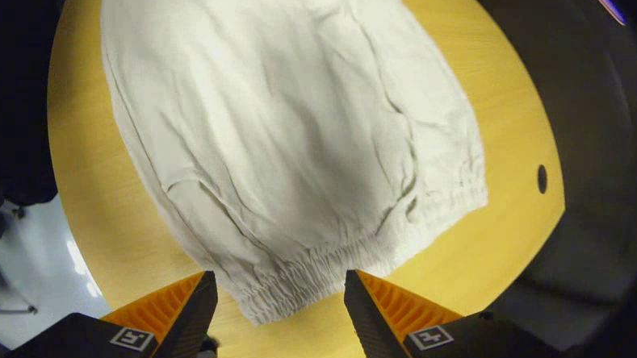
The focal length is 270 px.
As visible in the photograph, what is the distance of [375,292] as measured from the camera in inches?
4.69

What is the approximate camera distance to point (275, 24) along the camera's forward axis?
7.55 inches

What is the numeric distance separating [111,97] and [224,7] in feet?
0.459

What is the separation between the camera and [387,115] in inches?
8.49

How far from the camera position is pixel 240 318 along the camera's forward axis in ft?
0.580

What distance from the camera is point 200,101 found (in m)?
0.169

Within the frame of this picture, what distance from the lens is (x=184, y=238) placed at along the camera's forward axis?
165 millimetres

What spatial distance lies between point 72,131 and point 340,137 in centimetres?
22.9

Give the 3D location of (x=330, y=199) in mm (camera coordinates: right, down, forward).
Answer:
(9, 18, 195)

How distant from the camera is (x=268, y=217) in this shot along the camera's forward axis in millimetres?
181

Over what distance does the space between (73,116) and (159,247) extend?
15.1cm

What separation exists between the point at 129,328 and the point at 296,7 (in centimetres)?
29.4

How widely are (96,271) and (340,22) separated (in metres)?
0.344

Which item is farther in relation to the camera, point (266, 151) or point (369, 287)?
point (266, 151)

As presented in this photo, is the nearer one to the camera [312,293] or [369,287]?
[369,287]

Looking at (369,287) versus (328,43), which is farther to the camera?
(328,43)

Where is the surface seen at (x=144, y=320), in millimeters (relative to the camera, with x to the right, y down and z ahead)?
(-67, 69, 72)

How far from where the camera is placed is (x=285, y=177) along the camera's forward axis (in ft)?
0.610

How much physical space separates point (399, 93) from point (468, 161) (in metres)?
0.110

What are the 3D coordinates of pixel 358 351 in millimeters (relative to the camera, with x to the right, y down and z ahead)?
(50, 201, 207)

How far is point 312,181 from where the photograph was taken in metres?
0.192
